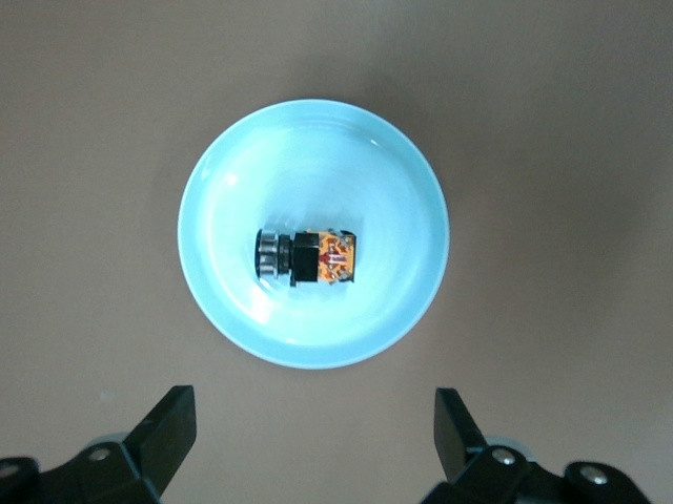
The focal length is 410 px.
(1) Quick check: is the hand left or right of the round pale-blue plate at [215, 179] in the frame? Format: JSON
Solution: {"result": "right"}
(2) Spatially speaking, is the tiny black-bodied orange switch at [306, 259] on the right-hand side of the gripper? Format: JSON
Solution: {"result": false}
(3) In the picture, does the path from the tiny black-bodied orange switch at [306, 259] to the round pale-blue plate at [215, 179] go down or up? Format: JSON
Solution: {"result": "up"}
